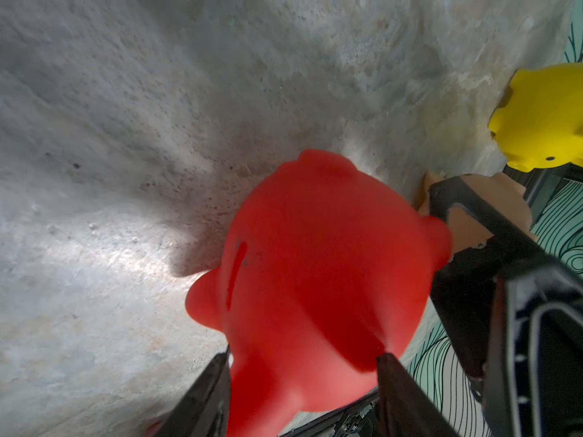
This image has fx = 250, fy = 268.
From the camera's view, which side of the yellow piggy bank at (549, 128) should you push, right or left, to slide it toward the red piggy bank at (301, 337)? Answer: right
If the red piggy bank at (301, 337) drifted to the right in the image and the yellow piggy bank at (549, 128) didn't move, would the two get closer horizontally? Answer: yes
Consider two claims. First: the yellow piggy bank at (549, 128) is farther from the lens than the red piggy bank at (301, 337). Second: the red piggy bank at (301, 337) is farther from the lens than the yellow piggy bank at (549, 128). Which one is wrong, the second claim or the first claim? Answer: the second claim
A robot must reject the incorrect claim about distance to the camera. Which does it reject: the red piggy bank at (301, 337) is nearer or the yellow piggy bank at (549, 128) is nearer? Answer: the yellow piggy bank is nearer
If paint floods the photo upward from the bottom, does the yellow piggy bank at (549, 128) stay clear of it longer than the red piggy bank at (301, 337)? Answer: yes
